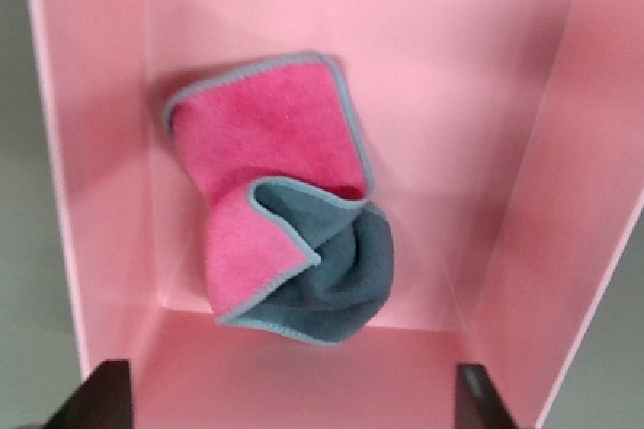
Needed: the hand-frame displacement taking the fingertips to the bin at <86, 112>. Answer in centimetres. Digits only. Positive means right and down and forward.
-9.4, -7.6, +8.4

What distance along the pointing axis separates the jaws from the cloth at <284, 237> in centimetres? Digits only.
15.3

From the gripper's perspective, how far above or below its aim is the cloth at <284, 237> in centimetres? Digits only. Use signs: + is down.
-0.6

Relative to the gripper, how far over to the left or right is the cloth at <284, 237> in centimetres? Digits only. Positive means right.
-1.7

